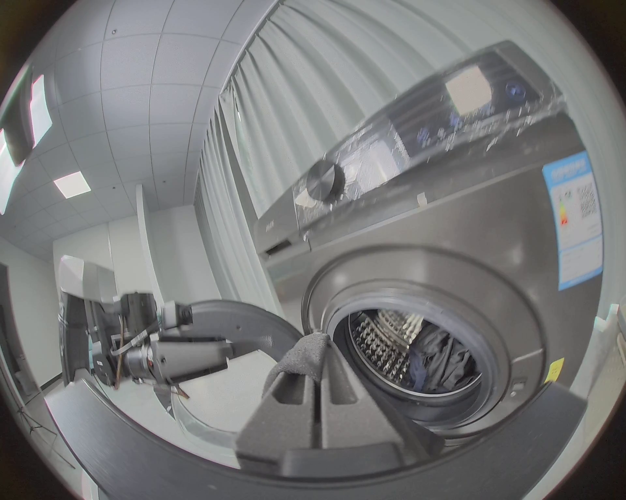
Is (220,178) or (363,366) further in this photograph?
(220,178)

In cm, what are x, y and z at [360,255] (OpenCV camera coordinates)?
(6.5, 0.8, 23.1)

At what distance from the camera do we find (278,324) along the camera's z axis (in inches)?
13.60

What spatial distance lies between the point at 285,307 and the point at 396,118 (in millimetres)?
440

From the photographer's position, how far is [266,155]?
115.8 cm

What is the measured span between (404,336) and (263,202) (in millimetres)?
1290

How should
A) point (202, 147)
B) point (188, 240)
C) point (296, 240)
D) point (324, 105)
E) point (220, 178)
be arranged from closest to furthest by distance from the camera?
point (296, 240)
point (324, 105)
point (220, 178)
point (202, 147)
point (188, 240)

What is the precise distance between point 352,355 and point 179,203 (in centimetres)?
480.7

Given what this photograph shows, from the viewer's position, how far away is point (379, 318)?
58.4 centimetres

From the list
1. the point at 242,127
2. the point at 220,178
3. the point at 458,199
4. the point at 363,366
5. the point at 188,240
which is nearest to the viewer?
the point at 458,199

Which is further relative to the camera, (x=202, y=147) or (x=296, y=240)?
(x=202, y=147)

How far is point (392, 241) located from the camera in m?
0.18

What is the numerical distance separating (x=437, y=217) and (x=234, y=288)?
99.37 inches

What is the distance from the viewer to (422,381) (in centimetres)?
29.4

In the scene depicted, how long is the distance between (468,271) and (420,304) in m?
0.07

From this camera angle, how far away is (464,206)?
11.9 centimetres

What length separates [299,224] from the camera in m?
0.28

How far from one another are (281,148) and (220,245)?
1684 mm

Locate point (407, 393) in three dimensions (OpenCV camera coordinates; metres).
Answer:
(0.225, 0.345, 0.296)

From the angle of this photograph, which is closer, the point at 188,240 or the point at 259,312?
the point at 259,312

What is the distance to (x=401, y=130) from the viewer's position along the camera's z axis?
13.7cm

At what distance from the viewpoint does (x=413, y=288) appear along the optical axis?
0.19m

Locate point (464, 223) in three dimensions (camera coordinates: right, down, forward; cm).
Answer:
(13.9, -2.4, 12.4)
